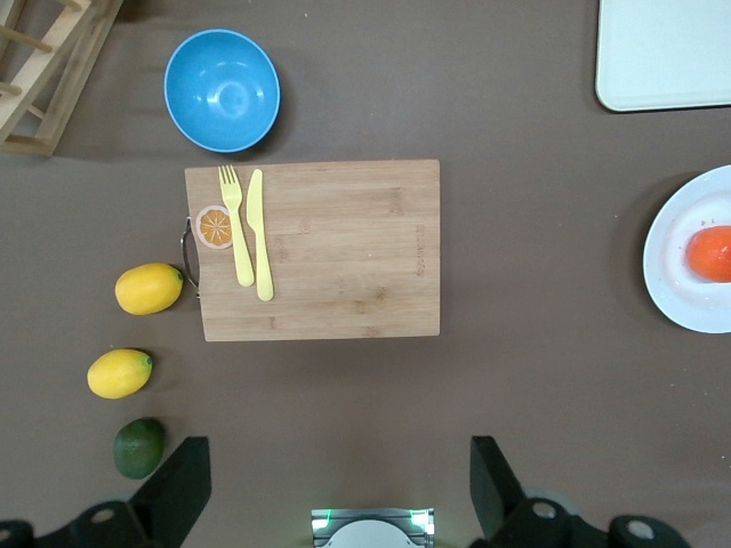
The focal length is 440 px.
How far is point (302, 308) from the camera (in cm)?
61.1
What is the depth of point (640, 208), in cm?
59.0
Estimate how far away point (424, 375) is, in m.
0.642
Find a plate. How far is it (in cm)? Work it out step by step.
Location: (677, 244)
Endpoints: (687, 183), (687, 328)
Size in the image = 328 - 183 = 145 px
Actual size ≈ 19.8 cm
Depth = focal length * actual size / size in the image = 440 * 19.8 / 145 = 60.1 cm
